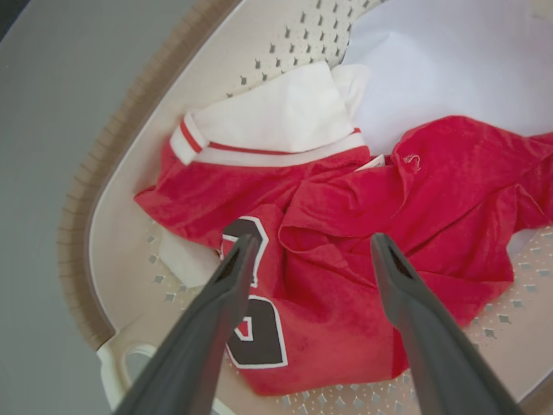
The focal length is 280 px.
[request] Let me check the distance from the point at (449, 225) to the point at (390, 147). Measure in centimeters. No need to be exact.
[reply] 7
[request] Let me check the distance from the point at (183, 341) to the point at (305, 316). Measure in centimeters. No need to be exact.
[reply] 10
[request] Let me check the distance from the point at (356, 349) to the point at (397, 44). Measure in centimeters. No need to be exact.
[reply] 21
